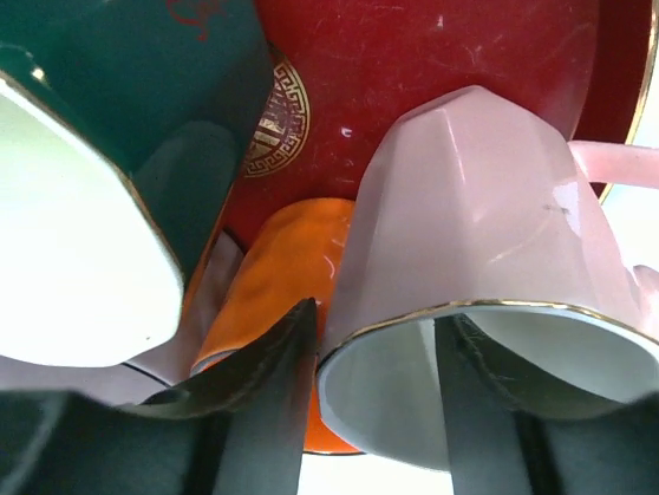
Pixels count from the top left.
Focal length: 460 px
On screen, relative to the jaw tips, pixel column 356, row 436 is lower.
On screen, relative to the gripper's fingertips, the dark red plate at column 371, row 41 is higher.
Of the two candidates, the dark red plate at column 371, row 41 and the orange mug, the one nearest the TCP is the orange mug.
